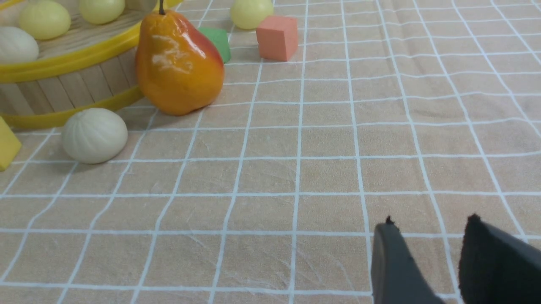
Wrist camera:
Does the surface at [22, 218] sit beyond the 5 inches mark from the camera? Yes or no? Yes
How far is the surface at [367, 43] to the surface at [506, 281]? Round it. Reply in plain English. Going straight from the surface at [367, 43] to the surface at [506, 281] covers 16 inches.
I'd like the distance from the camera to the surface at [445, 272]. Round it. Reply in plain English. From the viewpoint of this photo, the surface at [445, 272] is 9 inches away.
